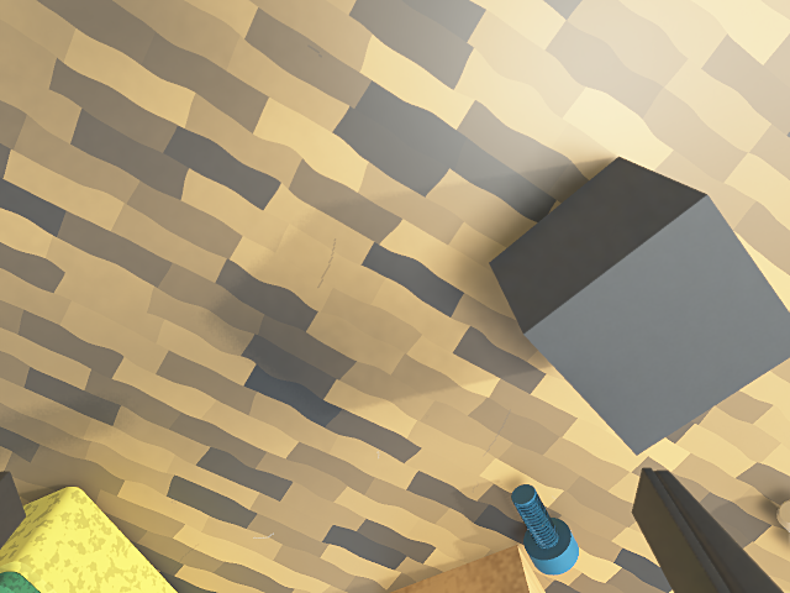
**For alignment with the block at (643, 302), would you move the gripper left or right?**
right

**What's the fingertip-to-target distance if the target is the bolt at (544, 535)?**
approx. 3.9 in

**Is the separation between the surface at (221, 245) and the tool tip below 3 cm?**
no

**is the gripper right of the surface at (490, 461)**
no

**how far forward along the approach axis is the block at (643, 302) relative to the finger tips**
approx. 0.9 in

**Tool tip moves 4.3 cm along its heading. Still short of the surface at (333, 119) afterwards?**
yes

